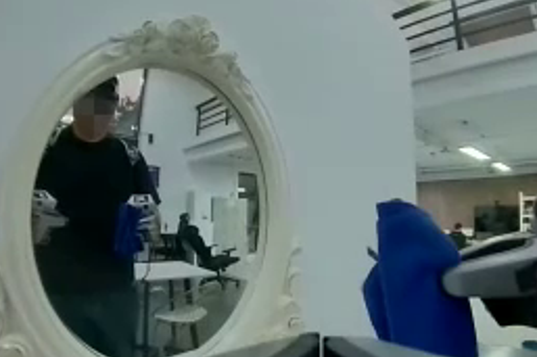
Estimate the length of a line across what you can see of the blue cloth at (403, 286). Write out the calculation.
Actual size ≈ 7.0 cm
Edges: (362, 295), (442, 278)
Size in pixels = sqrt((442 - 362)^2 + (295 - 278)^2) = 82 px
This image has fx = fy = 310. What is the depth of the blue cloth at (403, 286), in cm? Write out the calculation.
Distance = focal length * actual size / size in pixels = 310 * 7.0 / 82 = 26.5 cm
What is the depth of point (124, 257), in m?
0.512
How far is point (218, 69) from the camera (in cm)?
60.7
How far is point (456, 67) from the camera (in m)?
2.956
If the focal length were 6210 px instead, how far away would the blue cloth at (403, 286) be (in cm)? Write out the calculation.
Distance = focal length * actual size / size in pixels = 6210 * 7.0 / 82 = 530.1 cm
